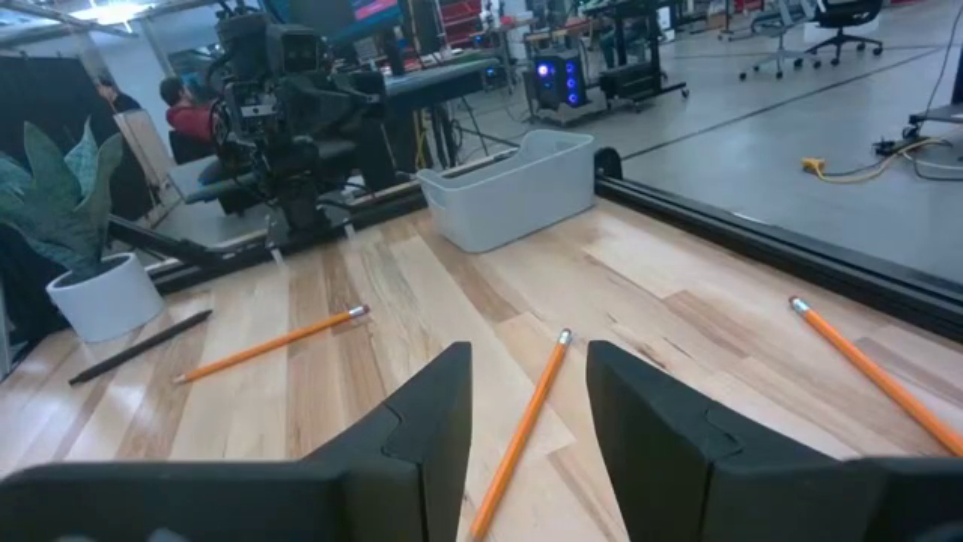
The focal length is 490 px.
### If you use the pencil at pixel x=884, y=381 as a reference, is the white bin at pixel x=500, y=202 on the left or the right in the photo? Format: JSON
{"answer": "left"}

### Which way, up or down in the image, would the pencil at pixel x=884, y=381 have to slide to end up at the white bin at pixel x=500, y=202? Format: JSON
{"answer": "up"}

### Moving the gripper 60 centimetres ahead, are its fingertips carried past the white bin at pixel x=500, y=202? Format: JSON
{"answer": true}

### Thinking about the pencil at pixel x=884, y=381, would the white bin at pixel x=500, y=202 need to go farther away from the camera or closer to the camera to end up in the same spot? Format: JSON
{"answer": "closer"}

